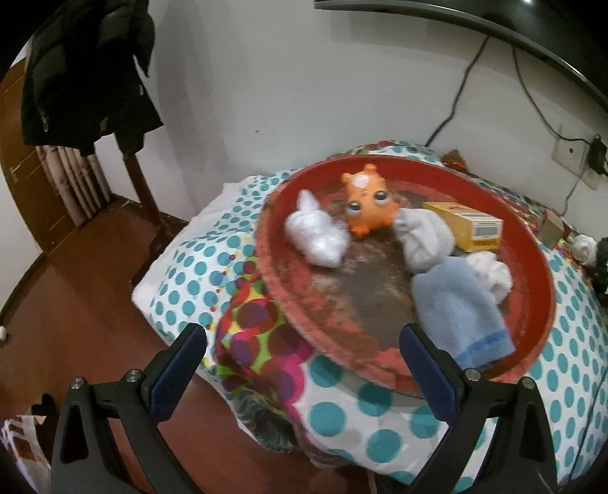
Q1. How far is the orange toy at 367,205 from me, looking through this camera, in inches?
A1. 8.9 inches

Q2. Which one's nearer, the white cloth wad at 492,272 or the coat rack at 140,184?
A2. the white cloth wad

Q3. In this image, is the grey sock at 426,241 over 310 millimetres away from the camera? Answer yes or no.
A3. no

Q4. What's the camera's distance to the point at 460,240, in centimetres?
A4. 18.3 centimetres

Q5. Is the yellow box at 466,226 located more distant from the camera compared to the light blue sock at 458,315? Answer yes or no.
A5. yes

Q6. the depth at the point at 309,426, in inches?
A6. 4.9 inches

